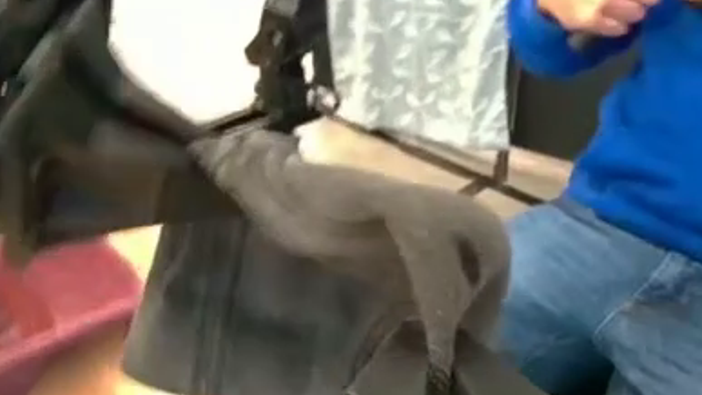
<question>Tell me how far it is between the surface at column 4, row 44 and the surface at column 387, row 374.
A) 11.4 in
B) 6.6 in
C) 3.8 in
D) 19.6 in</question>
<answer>B) 6.6 in</answer>
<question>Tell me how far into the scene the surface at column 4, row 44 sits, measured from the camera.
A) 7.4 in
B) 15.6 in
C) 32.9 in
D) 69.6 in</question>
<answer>A) 7.4 in</answer>
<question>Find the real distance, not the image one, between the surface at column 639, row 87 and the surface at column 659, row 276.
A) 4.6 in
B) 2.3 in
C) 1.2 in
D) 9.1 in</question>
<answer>D) 9.1 in</answer>
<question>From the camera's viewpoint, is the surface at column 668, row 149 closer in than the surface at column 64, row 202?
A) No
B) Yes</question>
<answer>A) No</answer>
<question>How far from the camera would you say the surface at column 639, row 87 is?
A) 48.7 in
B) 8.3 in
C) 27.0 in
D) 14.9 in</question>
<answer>C) 27.0 in</answer>
